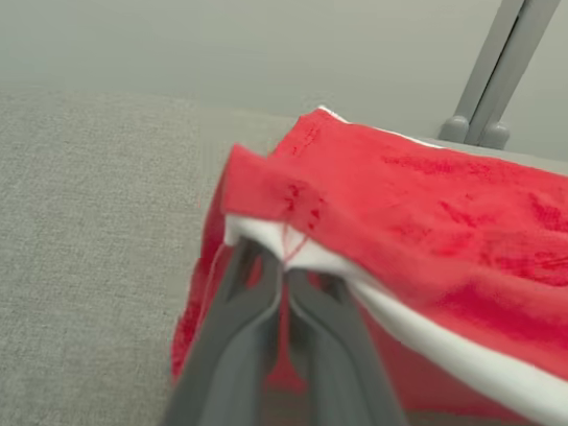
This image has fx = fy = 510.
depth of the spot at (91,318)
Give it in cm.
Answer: Approximately 22.2 centimeters.
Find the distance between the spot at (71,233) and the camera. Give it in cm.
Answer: Approximately 25.9 centimeters.
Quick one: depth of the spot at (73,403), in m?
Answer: Approximately 0.192 meters.
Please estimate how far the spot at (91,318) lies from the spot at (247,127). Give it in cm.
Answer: Approximately 20.3 centimeters.
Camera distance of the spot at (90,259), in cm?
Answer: Approximately 24.7 centimeters.
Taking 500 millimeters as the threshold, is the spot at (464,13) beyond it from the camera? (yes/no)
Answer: Yes.
